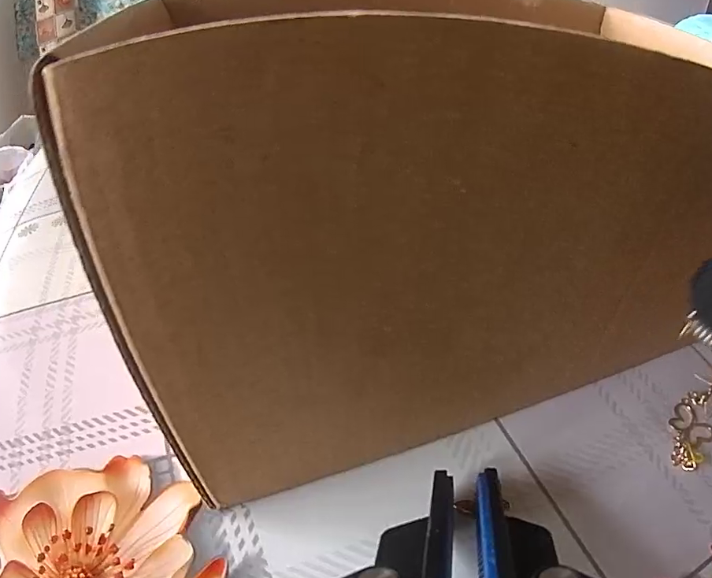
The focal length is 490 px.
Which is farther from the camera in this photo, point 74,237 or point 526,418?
point 526,418

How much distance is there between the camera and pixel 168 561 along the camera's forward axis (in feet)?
0.36

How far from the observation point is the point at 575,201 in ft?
0.30

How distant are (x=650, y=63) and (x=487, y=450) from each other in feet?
0.37

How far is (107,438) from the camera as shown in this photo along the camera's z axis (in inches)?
5.50

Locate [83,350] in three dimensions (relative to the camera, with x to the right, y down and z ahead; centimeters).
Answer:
(-11.0, 1.9, 17.0)

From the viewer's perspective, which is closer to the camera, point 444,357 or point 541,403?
point 444,357

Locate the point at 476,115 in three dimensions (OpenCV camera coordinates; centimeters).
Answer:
(1.8, -2.8, 7.2)

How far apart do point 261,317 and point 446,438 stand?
80 millimetres

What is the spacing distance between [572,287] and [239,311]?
0.257 feet

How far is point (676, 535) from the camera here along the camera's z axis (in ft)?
0.34

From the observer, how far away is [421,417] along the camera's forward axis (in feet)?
0.41

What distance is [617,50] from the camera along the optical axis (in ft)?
0.22

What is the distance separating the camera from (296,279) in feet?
0.27

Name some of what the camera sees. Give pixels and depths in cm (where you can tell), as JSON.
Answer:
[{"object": "gold chain", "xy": [693, 422]}, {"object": "flowered cloth", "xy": [87, 391], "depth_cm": 15.5}]

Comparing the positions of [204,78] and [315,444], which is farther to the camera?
[315,444]

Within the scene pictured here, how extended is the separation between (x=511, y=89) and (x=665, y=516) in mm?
127

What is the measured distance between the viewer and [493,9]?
26.9 centimetres
